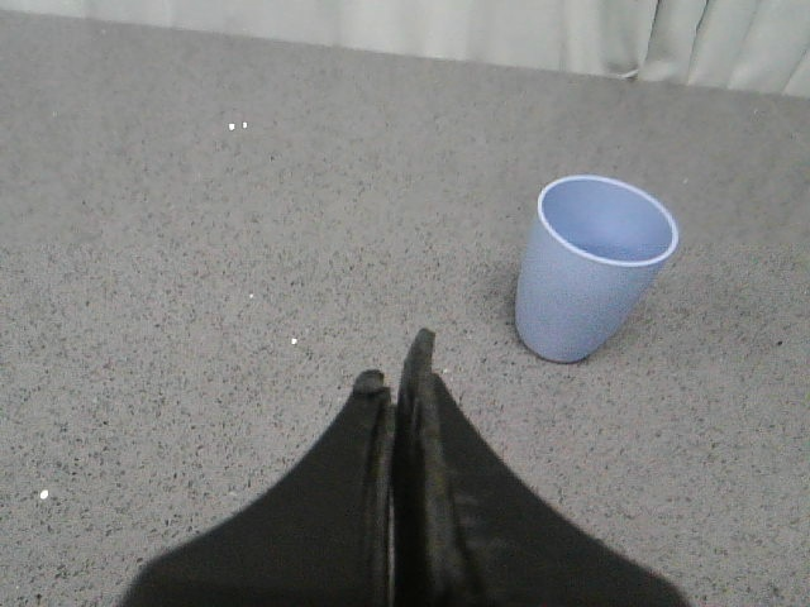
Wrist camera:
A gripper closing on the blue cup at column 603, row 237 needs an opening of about 2.8 in.
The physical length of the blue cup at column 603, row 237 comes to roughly 4.6 in.
